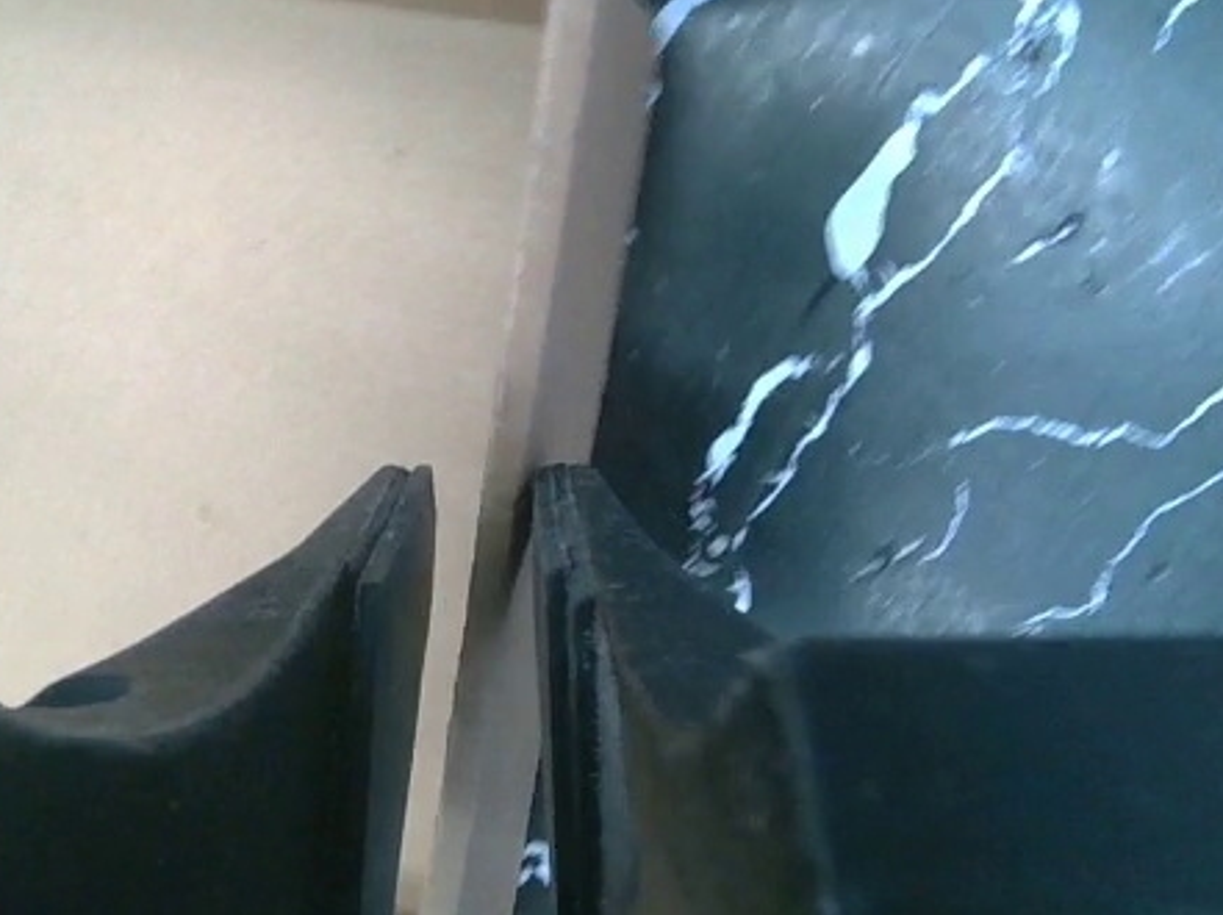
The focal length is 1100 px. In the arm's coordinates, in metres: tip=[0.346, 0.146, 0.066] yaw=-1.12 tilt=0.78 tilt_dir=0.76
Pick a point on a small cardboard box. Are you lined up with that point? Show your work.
Small cardboard box: at (156, 70)
Where the gripper would land, going straight down: (478, 482)
Gap right in the image ≈ -0.075 m
Gap up in the image ≈ 0.062 m
Image right, in the arm's axes = (cos(yaw), sin(yaw)) = (cos(-1.12), sin(-1.12)) = (0.436, -0.900)
Image up, in the arm's axes = (-sin(yaw), cos(yaw)) = (0.900, 0.436)
Move = gap right × image right + gap up × image up = -0.075 × (0.436, -0.900) + 0.062 × (0.900, 0.436) = (0.023, 0.095) m
Target = tip + move = (0.346, 0.146) + (0.023, 0.095) = (0.369, 0.241) m
Distance to move = √(0.023² + 0.095²) = 0.098 m
Lined up (within 0.02 m)? 0.098 ≥ 0.02, so no
